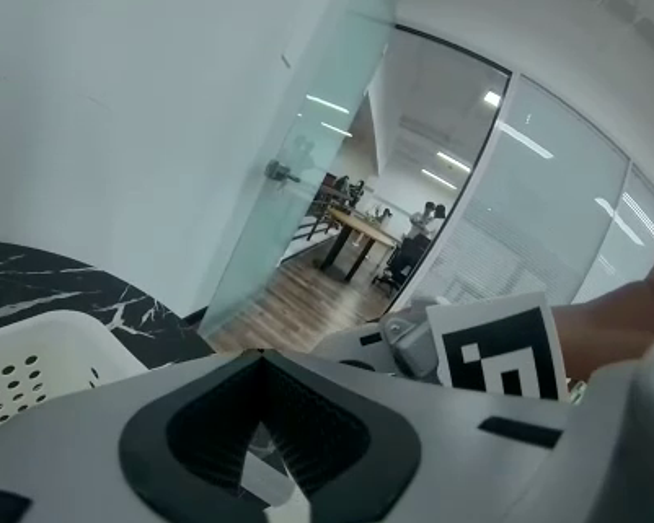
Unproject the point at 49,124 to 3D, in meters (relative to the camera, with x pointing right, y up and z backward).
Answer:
(-0.488, 0.243, -0.218)

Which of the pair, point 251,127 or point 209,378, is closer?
point 209,378

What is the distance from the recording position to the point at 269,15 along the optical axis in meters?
0.536

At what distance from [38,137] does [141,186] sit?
11.43 inches

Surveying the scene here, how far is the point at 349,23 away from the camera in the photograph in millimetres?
946

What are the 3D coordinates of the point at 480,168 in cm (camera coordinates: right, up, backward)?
(100.1, 55.1, -146.2)

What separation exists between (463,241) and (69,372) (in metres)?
1.866

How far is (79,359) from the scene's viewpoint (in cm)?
10.1

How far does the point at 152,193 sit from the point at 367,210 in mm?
3294

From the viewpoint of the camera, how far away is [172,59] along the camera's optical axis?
0.374 metres

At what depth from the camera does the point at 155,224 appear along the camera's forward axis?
610 millimetres

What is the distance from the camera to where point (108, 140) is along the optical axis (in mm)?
352

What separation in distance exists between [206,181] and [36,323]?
0.755 m

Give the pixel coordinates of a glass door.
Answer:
(305,183)

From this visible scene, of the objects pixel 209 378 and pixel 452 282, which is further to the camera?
pixel 452 282

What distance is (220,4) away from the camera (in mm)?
380

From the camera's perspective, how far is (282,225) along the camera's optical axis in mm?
1373

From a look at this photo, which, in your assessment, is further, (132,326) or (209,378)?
(132,326)
